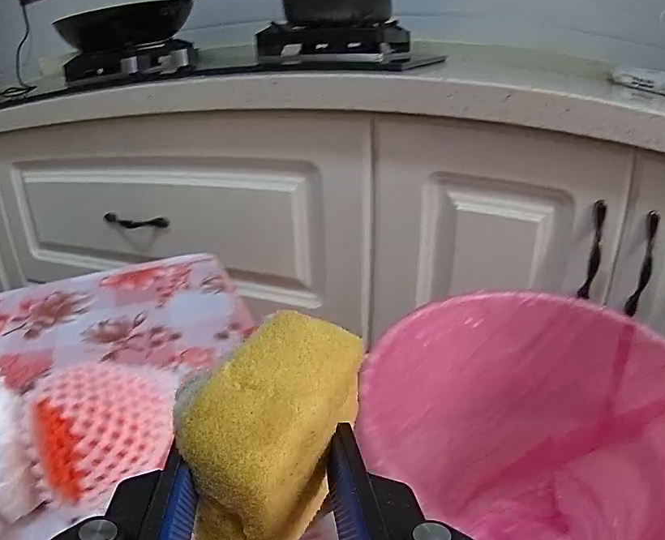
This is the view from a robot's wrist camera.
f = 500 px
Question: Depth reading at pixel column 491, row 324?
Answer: 349 mm

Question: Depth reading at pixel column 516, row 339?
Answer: 355 mm

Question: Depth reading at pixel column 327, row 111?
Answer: 547 mm

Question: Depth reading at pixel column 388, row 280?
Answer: 621 mm

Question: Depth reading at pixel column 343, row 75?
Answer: 504 mm

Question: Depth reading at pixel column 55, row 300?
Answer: 480 mm

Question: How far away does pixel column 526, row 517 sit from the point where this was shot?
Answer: 385 mm

